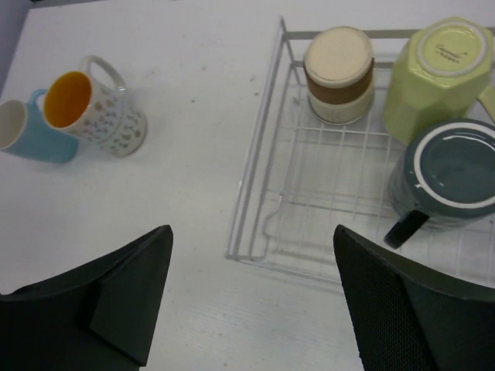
sideways move to the glossy dark mug = Right: 0.151 m.
forward gap from the fingertips along the approach axis to the glossy dark mug = 0.077 m.
